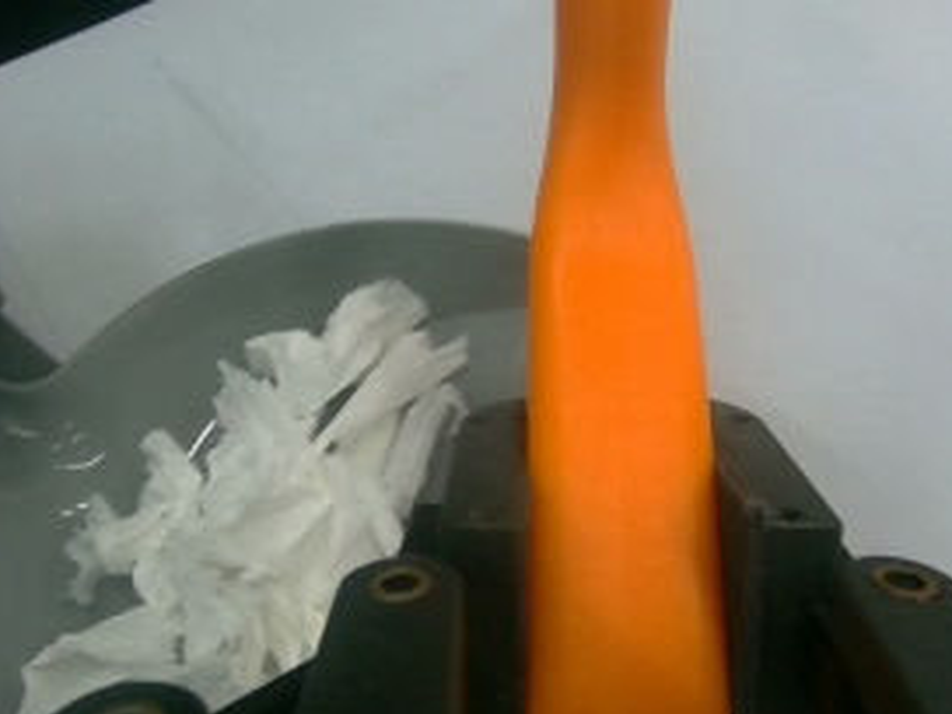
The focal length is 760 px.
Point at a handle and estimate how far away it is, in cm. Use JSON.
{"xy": [628, 684], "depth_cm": 8.0}
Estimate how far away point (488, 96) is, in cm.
30.8
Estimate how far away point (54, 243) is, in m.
0.282
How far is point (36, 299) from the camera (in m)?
0.268
